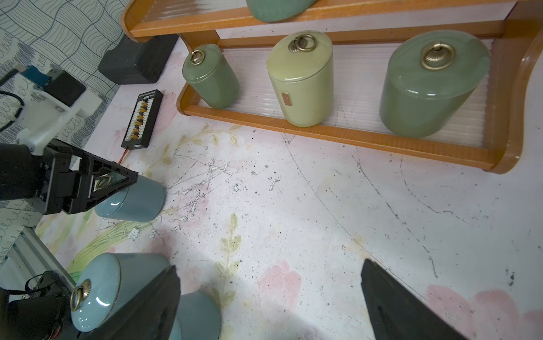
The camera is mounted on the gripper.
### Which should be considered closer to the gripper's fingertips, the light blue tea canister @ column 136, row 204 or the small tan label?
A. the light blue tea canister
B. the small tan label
B. the small tan label

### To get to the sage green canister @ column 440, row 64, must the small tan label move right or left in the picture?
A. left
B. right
B. right

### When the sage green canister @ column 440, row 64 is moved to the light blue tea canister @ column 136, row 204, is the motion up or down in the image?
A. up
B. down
B. down

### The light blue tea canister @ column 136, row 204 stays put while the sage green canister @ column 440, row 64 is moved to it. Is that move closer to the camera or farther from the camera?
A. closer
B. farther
B. farther

